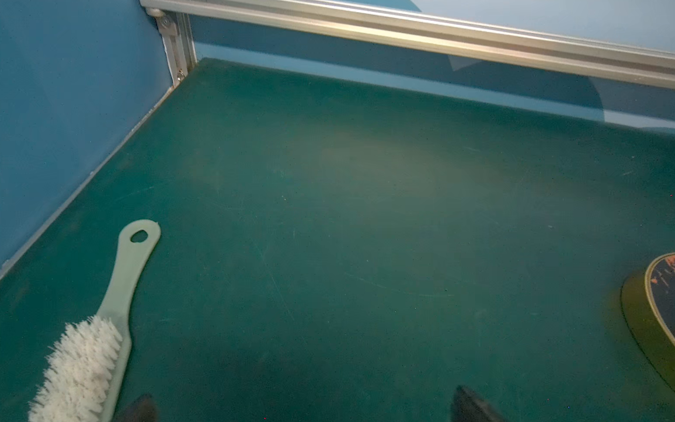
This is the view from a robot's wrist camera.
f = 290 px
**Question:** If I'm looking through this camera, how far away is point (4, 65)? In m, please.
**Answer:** About 0.230 meters.

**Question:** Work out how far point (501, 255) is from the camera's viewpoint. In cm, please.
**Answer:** Roughly 26.7 centimeters from the viewpoint.

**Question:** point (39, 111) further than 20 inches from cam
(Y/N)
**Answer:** N

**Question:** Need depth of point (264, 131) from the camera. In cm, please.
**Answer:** Maybe 32.8 centimeters.

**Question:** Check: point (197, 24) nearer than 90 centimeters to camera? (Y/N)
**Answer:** Y

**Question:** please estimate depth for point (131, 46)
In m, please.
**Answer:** I'd estimate 0.370 meters.

